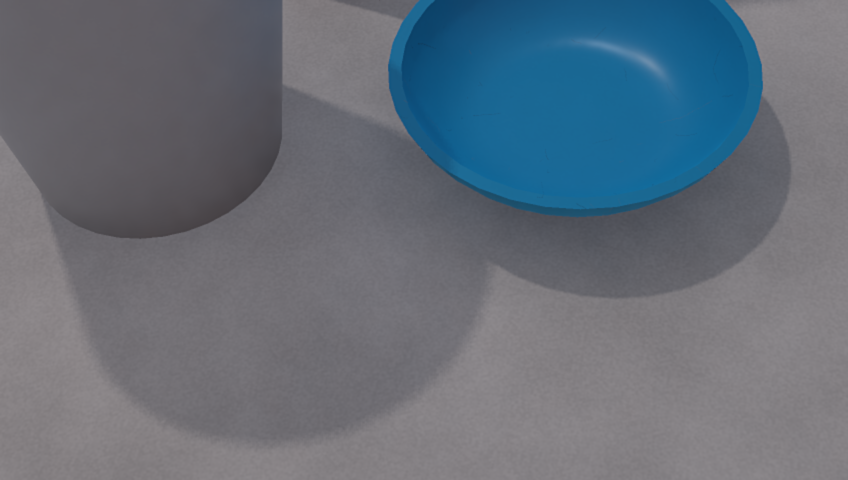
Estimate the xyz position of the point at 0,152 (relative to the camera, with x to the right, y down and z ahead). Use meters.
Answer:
(-0.100, -0.021, 0.291)

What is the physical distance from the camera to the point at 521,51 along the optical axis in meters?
0.30

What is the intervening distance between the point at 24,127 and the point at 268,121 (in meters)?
0.05

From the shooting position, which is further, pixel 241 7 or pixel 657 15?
pixel 657 15

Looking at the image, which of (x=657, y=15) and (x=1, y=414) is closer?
(x=1, y=414)

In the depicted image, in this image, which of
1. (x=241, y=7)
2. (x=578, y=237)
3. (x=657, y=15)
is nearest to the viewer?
(x=241, y=7)

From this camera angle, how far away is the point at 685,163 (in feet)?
0.88

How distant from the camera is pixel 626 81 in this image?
0.29 m

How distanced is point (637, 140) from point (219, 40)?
0.10 metres

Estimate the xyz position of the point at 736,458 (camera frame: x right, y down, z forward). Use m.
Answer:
(0.059, 0.042, 0.235)

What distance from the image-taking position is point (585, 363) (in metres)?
0.25

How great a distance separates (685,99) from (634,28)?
24 millimetres

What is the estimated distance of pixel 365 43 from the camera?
309 mm

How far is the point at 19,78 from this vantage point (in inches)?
8.86

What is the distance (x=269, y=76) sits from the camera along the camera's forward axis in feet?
0.85

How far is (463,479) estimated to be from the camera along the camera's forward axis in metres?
0.23

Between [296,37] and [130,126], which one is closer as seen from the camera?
[130,126]

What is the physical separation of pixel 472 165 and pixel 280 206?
0.145 feet

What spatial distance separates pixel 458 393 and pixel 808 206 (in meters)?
0.09

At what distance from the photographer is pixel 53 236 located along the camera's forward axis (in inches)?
10.82

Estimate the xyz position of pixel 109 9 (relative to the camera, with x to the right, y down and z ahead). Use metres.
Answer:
(-0.054, -0.039, 0.210)

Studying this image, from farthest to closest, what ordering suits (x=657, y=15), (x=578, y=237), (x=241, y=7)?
(x=657, y=15)
(x=578, y=237)
(x=241, y=7)

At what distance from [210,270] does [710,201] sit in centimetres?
11.1
